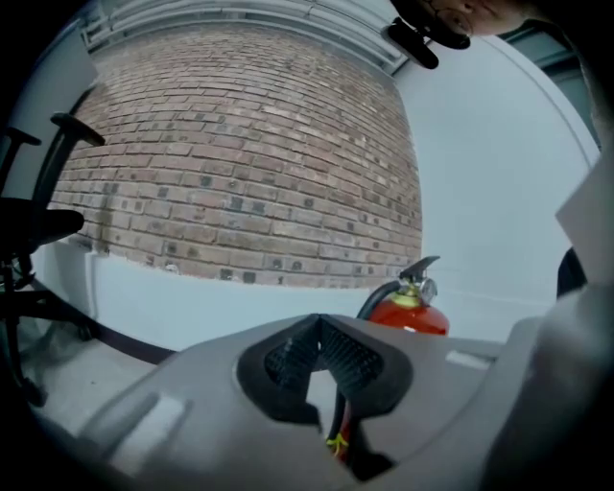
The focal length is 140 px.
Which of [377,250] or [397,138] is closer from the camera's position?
[377,250]

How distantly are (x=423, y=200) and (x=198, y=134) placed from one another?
1263 mm

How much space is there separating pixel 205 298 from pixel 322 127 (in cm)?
84.4

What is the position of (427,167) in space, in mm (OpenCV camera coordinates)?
(808, -539, 779)

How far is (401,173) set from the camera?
2.477 ft

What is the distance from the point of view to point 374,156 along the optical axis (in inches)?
26.63

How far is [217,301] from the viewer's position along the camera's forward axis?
39.2 cm

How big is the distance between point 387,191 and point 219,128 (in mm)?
827

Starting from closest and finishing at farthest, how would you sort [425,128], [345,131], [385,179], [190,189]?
[190,189] < [345,131] < [385,179] < [425,128]

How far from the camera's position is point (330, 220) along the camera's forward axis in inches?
22.25

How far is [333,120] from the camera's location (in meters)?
0.593

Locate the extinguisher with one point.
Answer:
(409,316)

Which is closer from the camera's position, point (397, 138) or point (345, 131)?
point (345, 131)

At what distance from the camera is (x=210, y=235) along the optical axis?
1.346ft

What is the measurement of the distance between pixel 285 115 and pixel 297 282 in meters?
0.710

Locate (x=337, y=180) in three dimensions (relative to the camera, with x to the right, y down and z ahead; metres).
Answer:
(0.108, -0.272, 0.584)

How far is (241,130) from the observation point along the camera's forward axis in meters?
0.443

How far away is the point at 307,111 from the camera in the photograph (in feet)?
1.786
